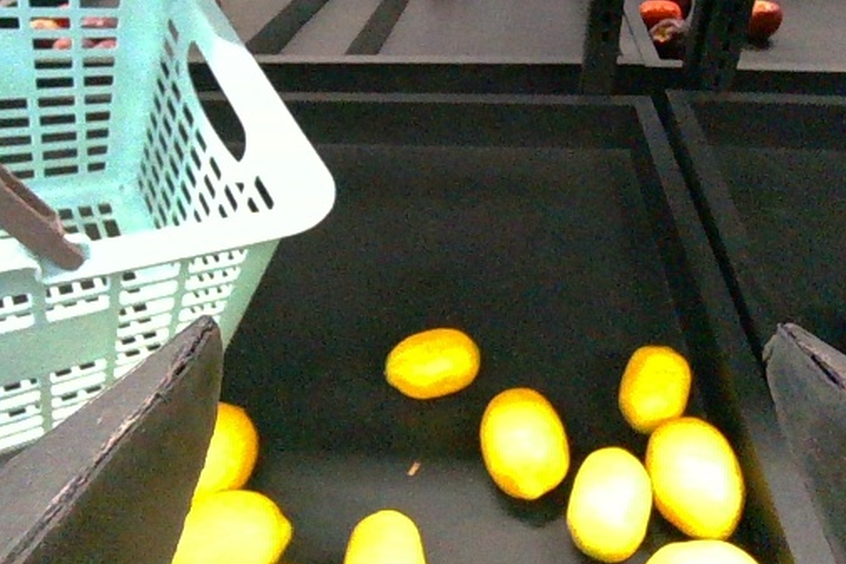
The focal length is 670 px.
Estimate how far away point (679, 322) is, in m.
0.645
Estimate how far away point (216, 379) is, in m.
0.099
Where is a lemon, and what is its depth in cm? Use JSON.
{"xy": [694, 471], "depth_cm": 46.5}
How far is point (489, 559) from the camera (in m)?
0.467
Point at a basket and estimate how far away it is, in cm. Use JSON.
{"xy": [56, 49], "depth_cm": 45.2}
